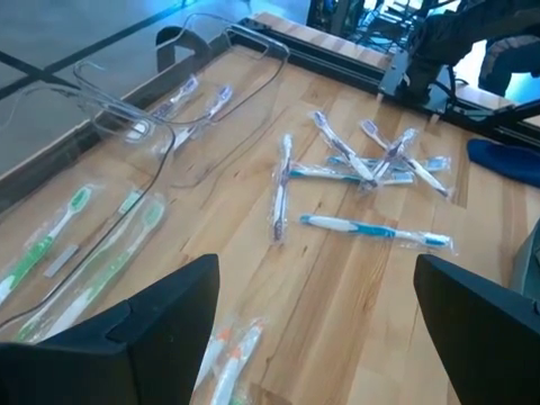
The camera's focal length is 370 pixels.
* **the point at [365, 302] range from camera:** 38.6 cm
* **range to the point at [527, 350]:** 6.1 cm
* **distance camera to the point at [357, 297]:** 38.8 cm
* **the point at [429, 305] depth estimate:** 9.5 cm
